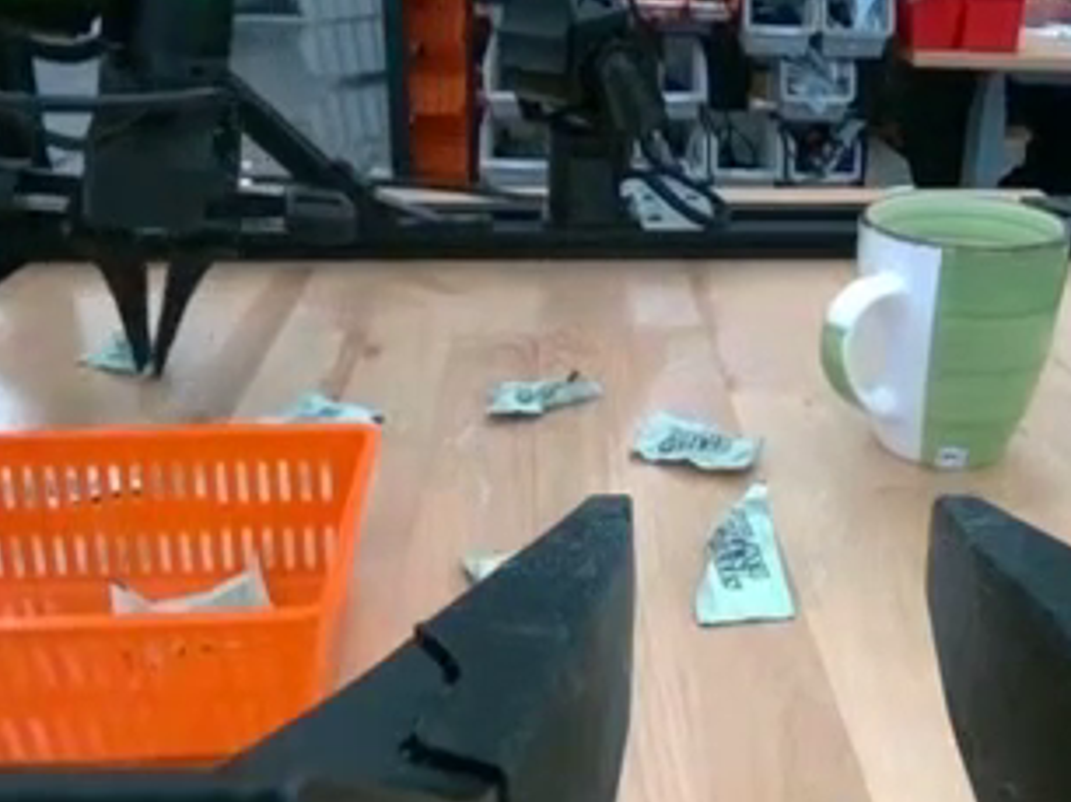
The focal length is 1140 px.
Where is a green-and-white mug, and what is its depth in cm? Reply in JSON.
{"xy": [946, 320], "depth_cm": 45.4}
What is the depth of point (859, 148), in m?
2.319
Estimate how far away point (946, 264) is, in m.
0.445
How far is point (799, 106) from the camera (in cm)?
225.6
